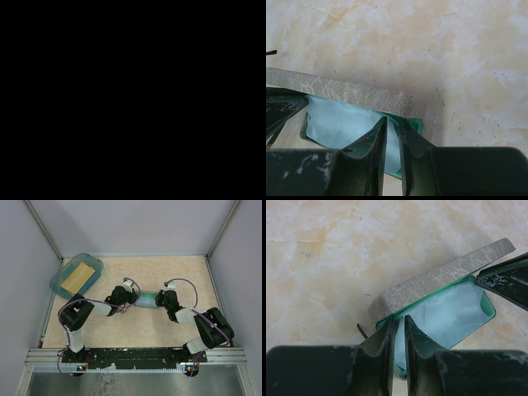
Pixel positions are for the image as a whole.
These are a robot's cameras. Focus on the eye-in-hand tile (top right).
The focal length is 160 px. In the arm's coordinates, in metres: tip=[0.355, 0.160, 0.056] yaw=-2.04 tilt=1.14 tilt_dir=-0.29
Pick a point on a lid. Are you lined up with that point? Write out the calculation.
Lid: at (347, 96)
Spot straight below the gripper: (393, 121)
Error right in the picture ~ -0.018 m
Error up in the picture ~ 0.014 m
Picture right, in the arm's axes = (cos(yaw), sin(yaw)) = (cos(-2.04), sin(-2.04)) = (-0.452, -0.892)
Picture up, in the arm's axes = (-sin(yaw), cos(yaw)) = (0.892, -0.452)
Move = error right * picture right + error up * picture up = -0.018 * (-0.452, -0.892) + 0.014 * (0.892, -0.452) = (0.021, 0.010) m
Target = tip + move = (0.355, 0.160) + (0.021, 0.010) = (0.376, 0.170) m
Length of the move = sqrt(0.021**2 + 0.010**2) = 0.023 m
Lined up (within 0.02 m)? 0.023 >= 0.02, so no
